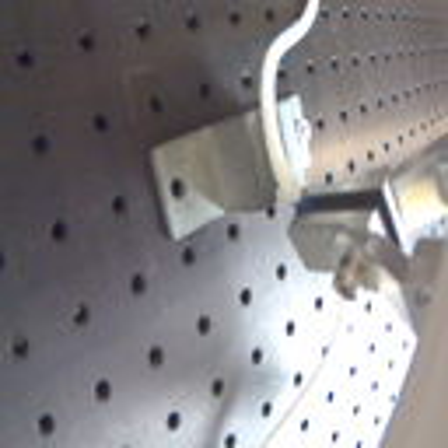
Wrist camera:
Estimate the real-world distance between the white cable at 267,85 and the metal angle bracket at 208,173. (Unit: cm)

About 3.8 centimetres.

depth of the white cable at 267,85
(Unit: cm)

About 14.6 centimetres.

